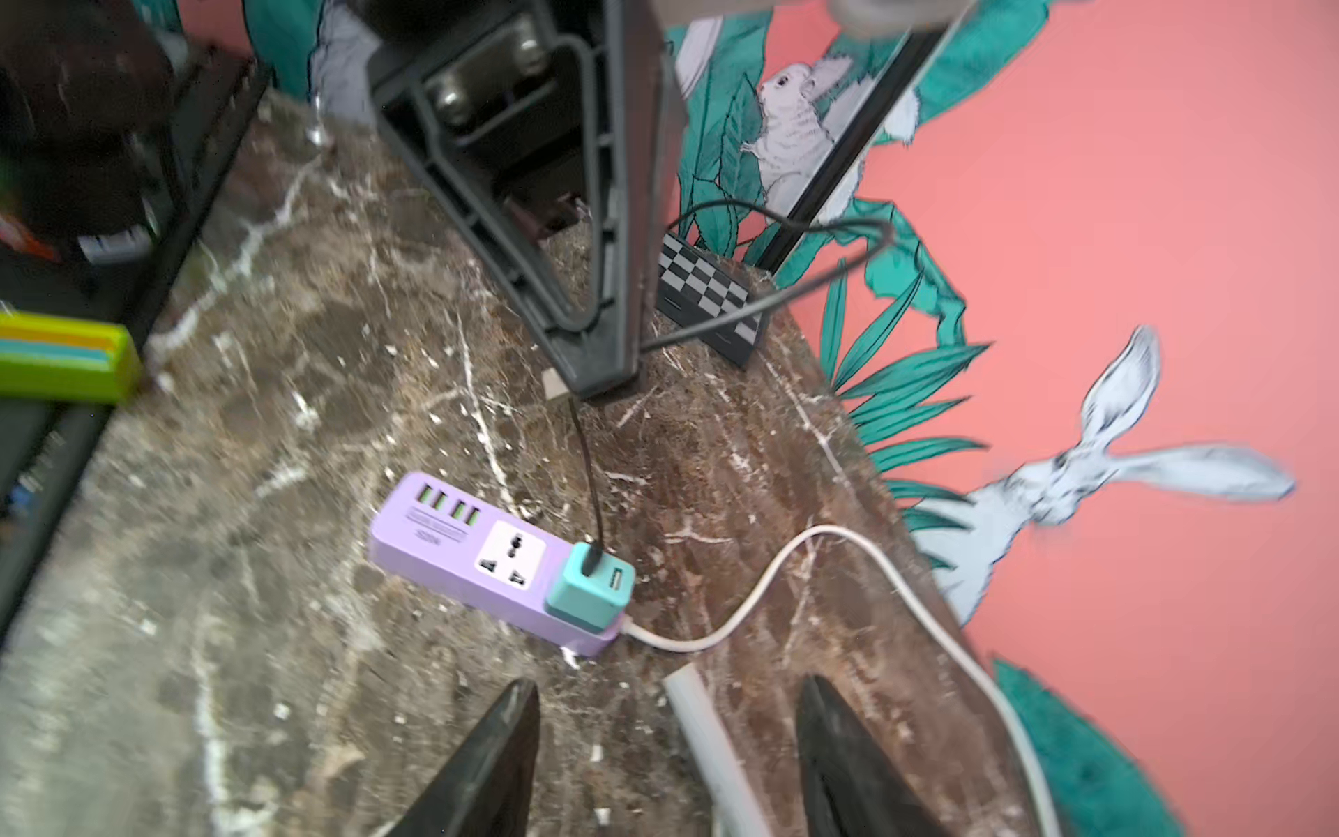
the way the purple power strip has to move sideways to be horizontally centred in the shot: right.
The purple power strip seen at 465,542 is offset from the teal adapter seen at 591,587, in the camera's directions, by 3.2 inches to the left, 0.7 inches up and 1.1 inches forward.
